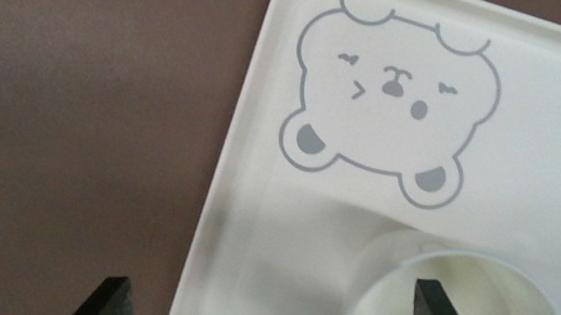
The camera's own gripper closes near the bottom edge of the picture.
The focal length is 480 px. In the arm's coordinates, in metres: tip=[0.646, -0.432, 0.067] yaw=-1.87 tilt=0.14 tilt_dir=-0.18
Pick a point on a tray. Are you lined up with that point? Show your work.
Tray: pixel (407, 103)
Where the gripper would land: (285, 257)
Gap right in the image ~ 0.062 m
Gap up in the image ~ 0.075 m
Image right, in the arm's axes = (cos(yaw), sin(yaw)) = (cos(-1.87), sin(-1.87)) = (-0.295, -0.956)
Image up, in the arm's axes = (-sin(yaw), cos(yaw)) = (0.956, -0.295)
Move = gap right * image right + gap up * image up = 0.062 * (-0.295, -0.956) + 0.075 * (0.956, -0.295) = (0.053, -0.081) m
Goal = tip + move = (0.646, -0.432) + (0.053, -0.081) = (0.699, -0.513) m
Length of the move = sqrt(0.053**2 + (-0.081)**2) = 0.097 m
Lined up (within 0.02 m)? 0.097 >= 0.02, so no
